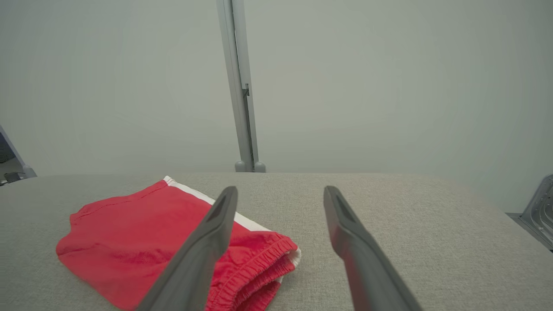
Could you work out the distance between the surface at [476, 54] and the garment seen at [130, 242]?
84.1cm.
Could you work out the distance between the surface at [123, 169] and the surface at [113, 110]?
24.3cm.
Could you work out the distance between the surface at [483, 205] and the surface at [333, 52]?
48.3cm.
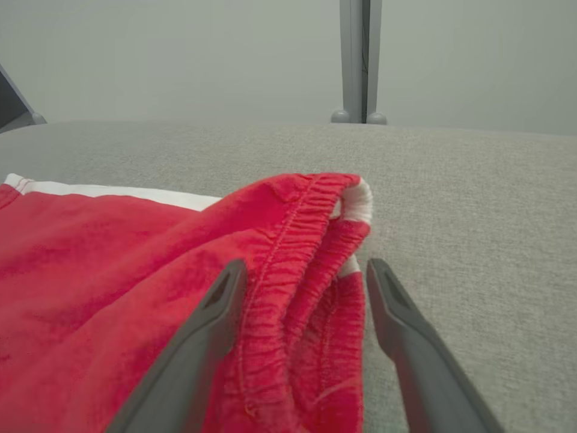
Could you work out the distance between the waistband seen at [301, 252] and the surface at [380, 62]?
53.2cm.
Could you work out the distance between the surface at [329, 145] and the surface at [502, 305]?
18.1cm.
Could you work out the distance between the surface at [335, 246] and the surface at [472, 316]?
7.0cm.
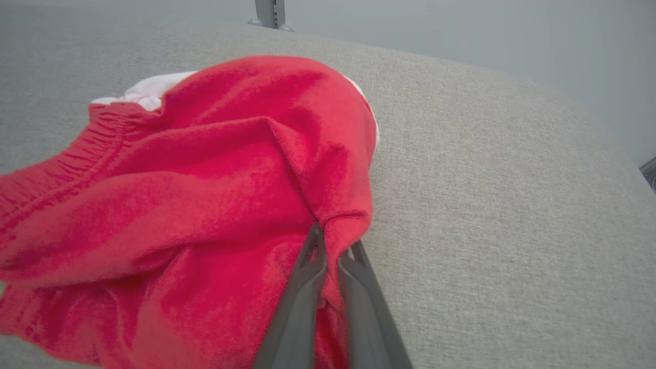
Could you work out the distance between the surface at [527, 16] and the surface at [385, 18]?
26.3cm.
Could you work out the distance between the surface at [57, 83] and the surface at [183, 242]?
18.7cm.
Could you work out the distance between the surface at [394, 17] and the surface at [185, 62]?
46.3cm.
